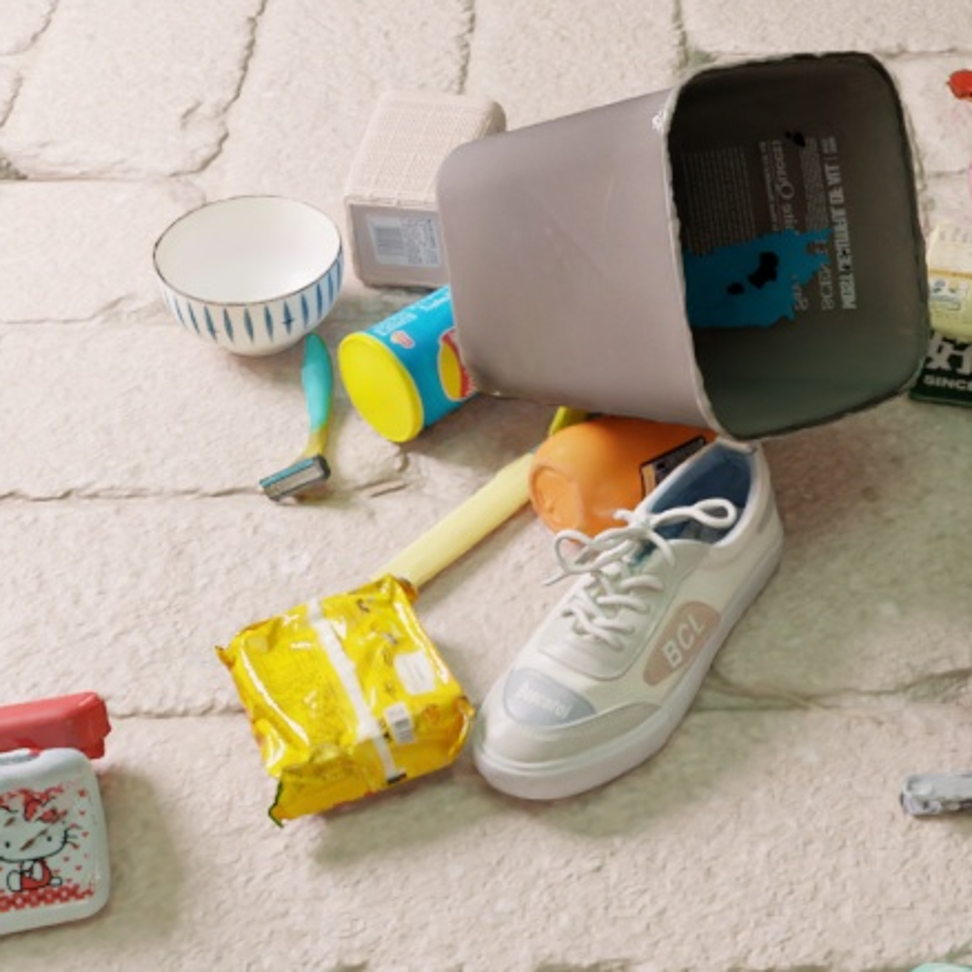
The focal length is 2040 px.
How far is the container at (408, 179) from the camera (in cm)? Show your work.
Edge pixels: (448, 94), (374, 286)
True span across the line of sight ≈ 13.7 cm
Apparent span = √((448 − 374)² + (286 − 94)²) = 206 px
Depth = focal length × true span / apparent span = 2040 × 13.7 / 206 = 135.7 cm
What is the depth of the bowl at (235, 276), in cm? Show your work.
Edge pixels: (154, 270), (343, 270)
True span across the line of sight ≈ 12.0 cm
Apparent span = 343 − 154 = 189 px
Depth = focal length × true span / apparent span = 2040 × 12.0 / 189 = 129.5 cm
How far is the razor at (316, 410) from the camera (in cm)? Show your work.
Edge pixels: (323, 339), (271, 501)
True span across the line of sight ≈ 10.2 cm
Apparent span = √((323 − 271)² + (501 − 339)²) = 170 px
Depth = focal length × true span / apparent span = 2040 × 10.2 / 170 = 122.4 cm
